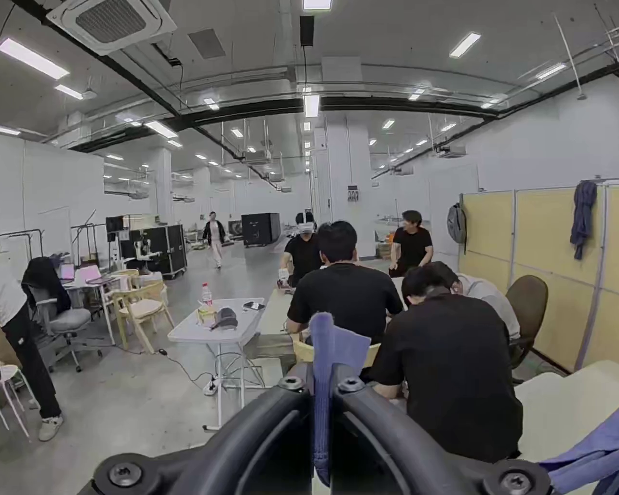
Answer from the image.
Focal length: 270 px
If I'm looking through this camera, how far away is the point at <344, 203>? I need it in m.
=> approx. 6.296 metres
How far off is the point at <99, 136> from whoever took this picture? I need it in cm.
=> approx. 554.2 centimetres
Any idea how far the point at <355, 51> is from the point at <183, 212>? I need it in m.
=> approx. 6.457 metres
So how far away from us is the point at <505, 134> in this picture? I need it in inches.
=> approx. 239.5 inches
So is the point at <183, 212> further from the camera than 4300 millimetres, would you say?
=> yes
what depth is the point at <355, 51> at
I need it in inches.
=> approx. 217.3 inches
